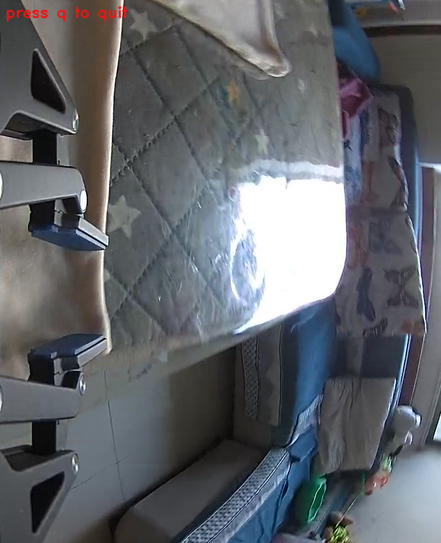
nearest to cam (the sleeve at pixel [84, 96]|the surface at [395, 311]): The sleeve at pixel [84, 96].
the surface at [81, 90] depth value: 0.14 m.
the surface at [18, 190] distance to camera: 0.06 m.
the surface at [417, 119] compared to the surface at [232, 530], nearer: The surface at [232, 530].
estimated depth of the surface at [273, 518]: 1.36 m.
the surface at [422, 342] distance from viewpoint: 2.14 m.
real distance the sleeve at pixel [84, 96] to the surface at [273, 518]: 1.73 m.
